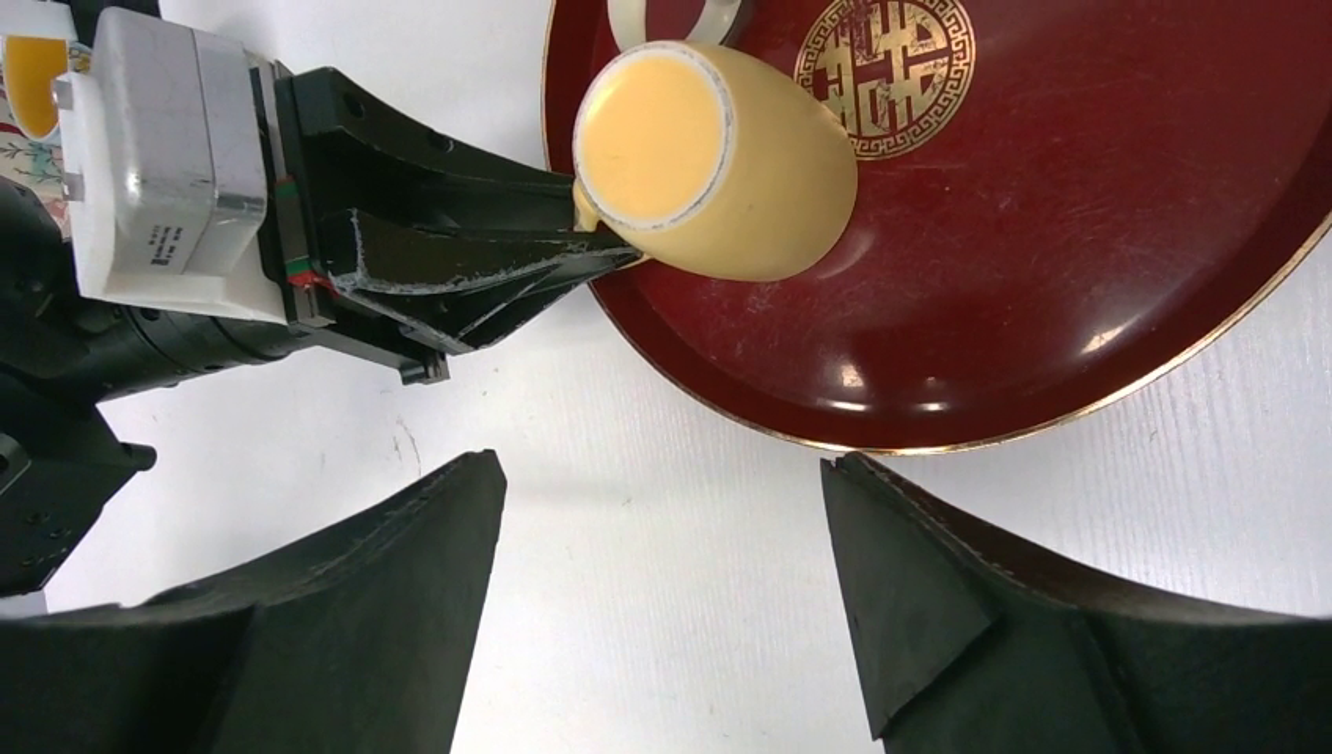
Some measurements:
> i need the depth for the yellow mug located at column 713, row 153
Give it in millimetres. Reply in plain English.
Close to 198 mm.
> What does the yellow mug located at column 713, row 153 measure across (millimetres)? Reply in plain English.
About 69 mm, judging by the image.
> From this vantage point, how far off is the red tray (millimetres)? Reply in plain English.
The depth is 238 mm.
